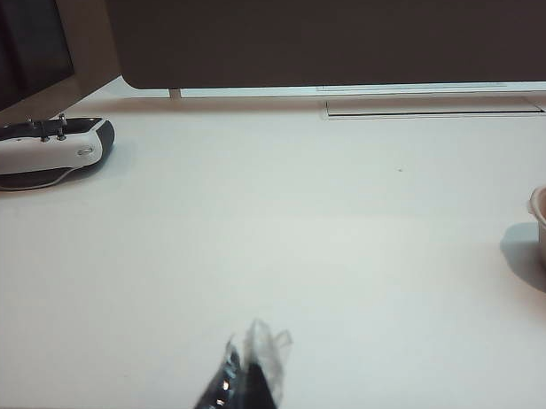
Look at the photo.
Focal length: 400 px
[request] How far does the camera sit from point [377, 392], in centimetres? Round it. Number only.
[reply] 25
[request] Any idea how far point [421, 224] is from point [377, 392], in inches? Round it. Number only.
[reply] 8
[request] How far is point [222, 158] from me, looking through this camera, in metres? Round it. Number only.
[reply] 0.57
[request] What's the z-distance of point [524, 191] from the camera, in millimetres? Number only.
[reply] 457
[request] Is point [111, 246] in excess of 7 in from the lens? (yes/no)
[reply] Yes
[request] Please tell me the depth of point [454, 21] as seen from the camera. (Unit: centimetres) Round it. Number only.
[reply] 72
